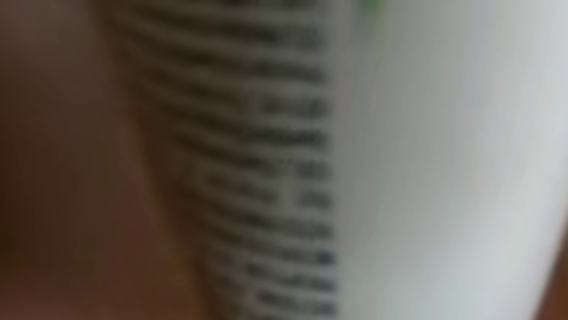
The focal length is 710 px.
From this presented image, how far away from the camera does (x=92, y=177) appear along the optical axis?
221 millimetres

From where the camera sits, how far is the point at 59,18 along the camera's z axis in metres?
0.202

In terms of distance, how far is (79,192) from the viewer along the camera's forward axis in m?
0.219

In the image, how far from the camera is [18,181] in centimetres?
20.7

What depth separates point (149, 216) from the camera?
0.236 m

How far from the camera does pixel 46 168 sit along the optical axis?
0.692 ft

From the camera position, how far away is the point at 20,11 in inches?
7.69

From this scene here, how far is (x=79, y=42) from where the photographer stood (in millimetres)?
207

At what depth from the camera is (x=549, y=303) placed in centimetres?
42.7
